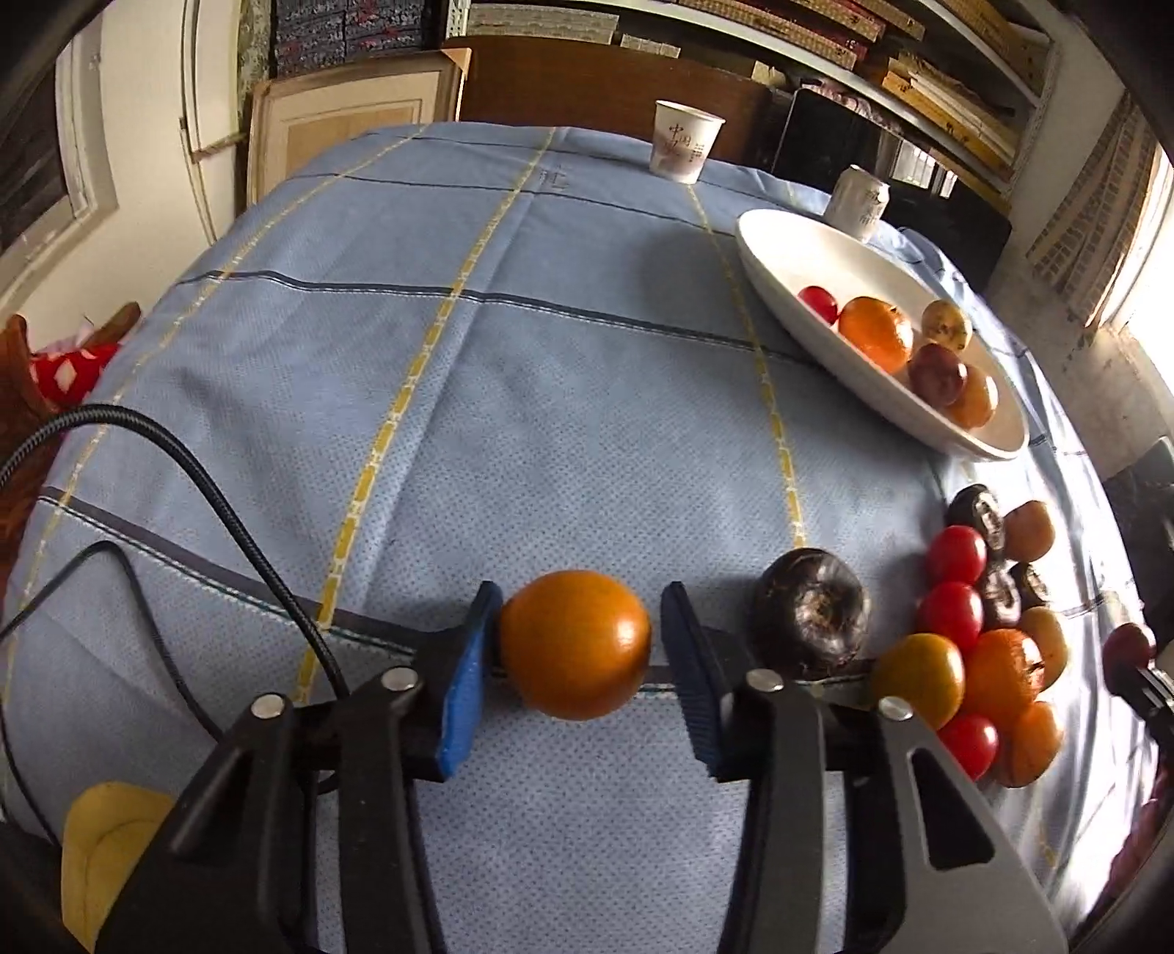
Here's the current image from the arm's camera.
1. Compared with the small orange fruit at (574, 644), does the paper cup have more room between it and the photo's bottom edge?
yes
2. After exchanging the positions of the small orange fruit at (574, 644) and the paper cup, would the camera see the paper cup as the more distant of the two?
no
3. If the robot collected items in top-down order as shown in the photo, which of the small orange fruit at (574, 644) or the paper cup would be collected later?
the small orange fruit
